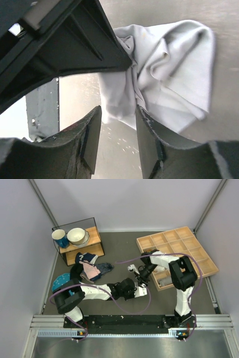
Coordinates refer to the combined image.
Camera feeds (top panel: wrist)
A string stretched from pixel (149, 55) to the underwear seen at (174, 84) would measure 3.5 centimeters.
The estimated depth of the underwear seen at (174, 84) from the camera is 14.3 centimeters.
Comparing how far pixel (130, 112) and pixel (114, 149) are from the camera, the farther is pixel (114, 149).
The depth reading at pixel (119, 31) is 16.3 centimeters.
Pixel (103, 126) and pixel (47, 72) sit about 13.1 centimeters from each other.
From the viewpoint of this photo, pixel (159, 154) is 6.3 centimeters away.
